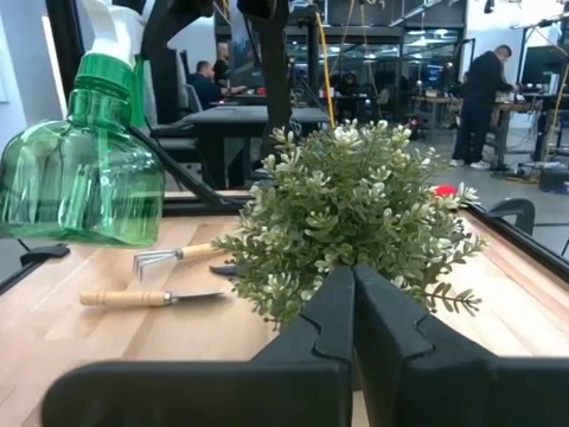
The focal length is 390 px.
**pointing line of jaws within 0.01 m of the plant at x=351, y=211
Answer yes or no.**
No

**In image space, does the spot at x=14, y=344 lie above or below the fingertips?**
Below

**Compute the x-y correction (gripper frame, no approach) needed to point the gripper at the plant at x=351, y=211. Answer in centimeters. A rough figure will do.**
Right by 1 cm; down by 3 cm

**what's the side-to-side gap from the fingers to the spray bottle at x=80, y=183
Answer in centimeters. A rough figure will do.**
Left by 14 cm

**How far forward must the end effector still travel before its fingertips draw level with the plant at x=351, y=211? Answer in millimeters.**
Approximately 136 mm

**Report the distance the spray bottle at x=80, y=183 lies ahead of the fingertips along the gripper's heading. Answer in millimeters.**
Approximately 105 mm

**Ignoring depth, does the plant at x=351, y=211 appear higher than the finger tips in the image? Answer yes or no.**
Yes

